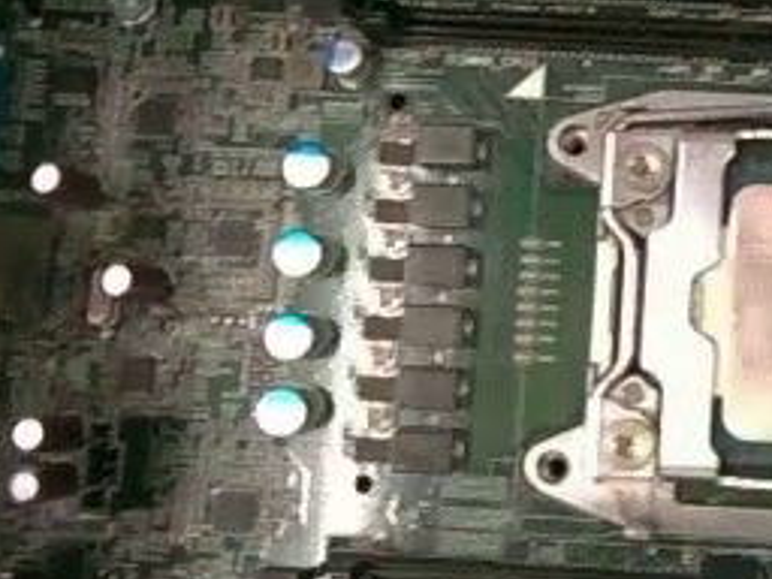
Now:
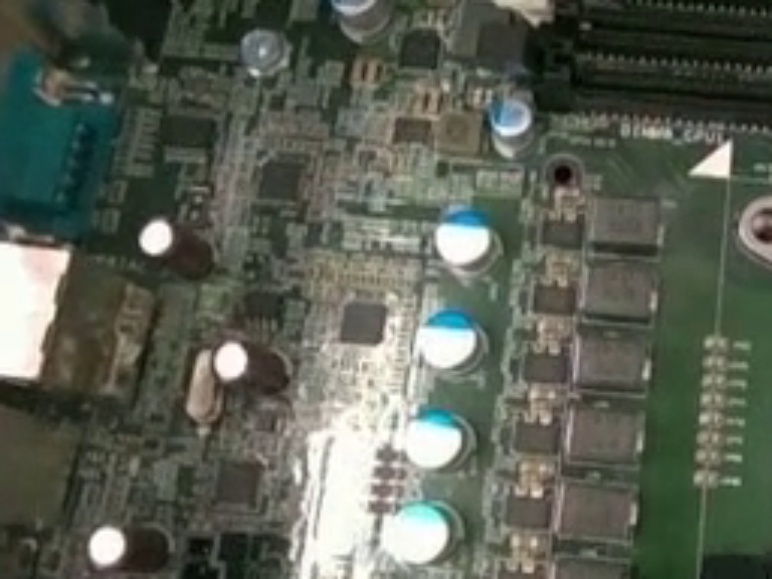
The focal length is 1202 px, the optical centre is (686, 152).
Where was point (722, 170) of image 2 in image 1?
[536, 91]
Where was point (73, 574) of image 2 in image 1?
[12, 453]
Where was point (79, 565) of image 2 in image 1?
[13, 447]
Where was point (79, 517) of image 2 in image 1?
[11, 407]
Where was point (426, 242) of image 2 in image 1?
[281, 167]
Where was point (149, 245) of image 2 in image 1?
[40, 186]
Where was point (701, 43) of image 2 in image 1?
out of view
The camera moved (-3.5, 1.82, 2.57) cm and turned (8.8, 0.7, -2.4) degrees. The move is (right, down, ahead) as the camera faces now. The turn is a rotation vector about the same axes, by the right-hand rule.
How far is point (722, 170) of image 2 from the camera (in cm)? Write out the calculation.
Same point in image 1: (536, 91)
Lens distortion: small
Corrected for the turn = (536, 91) rotated by (-8.8, -0.7, 2.4) degrees = (519, 270)
Disparity in x = 519 − 722 = -203 px
Pixels from centre = 519 − 686 = -167 px
Depth = (focal length × move right − pixels from centre × move ahead) / disparity = (1202 × (-3.5) − (-167) × 2.57) / (-203) = (-4207 − (-429.19)) / (-203) = -3777.81 / (-203) = 18.6 cm
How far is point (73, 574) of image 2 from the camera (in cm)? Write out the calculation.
Same point in image 1: (12, 453)
Lens distortion: too large to triangulate
Depth by eye ≈ 16.4 cm
